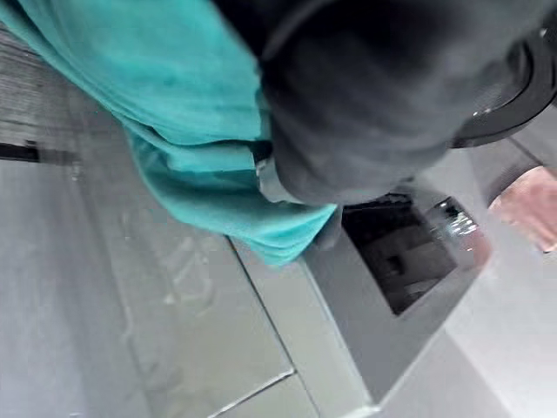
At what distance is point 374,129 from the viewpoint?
6.1 cm

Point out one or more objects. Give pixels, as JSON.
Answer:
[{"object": "teal cloth", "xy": [175, 112]}]

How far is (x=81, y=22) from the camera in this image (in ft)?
0.214

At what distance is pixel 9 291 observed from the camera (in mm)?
458

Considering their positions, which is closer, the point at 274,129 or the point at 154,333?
the point at 274,129

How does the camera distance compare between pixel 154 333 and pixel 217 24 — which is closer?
pixel 217 24

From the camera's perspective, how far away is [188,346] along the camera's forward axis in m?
0.153

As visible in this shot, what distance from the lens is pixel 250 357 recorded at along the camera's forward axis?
12.6cm

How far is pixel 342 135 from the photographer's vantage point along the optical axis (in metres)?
0.062

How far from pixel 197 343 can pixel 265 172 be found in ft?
0.391

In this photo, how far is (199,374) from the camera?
0.143 meters

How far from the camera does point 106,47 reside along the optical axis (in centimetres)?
6.7

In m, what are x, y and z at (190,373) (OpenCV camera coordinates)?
(-0.053, 0.086, 0.147)

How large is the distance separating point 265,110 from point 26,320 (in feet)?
2.009

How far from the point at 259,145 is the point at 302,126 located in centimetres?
3.0

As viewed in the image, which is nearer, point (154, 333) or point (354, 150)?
point (354, 150)

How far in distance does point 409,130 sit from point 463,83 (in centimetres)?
1.3

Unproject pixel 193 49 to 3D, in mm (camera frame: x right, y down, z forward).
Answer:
(-22, -40, 63)
